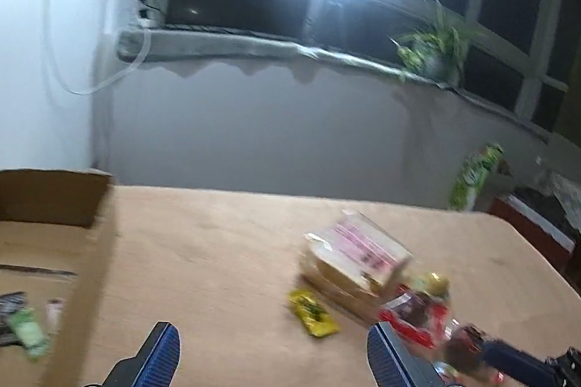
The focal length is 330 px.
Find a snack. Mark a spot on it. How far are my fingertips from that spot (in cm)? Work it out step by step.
Where the fingertips would meet: at (272, 325), depth ~ 13.1 cm
Snack: at (305, 305), depth ~ 28.1 cm
Forward = object depth - fingertip depth = 28.1 - 13.1 = 15.0 cm
Right of the fingertips ~ 2.8 cm
Down from the fingertips ~ 2.2 cm
Total distance = sqrt(forward**2 + right**2 + down**2) = sqrt(15.0**2 + 2.8**2 + 2.2**2) = 15.4 cm
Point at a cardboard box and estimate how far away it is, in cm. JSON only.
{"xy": [40, 232], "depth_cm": 29.4}
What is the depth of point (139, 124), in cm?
74.4
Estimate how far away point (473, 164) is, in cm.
94.3
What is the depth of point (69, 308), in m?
0.170
